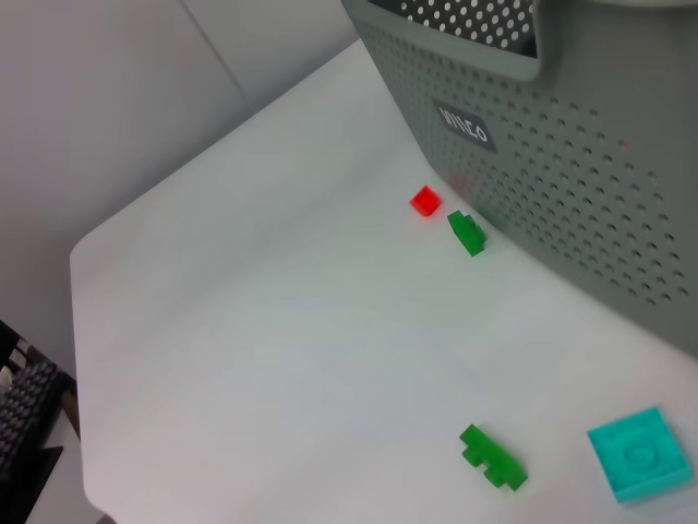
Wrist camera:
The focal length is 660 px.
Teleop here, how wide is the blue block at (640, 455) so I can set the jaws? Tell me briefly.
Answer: Close to 3.1 centimetres.
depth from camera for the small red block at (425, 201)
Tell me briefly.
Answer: Approximately 47.3 centimetres.
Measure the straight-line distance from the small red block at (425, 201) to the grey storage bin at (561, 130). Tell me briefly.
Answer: 22.3 centimetres
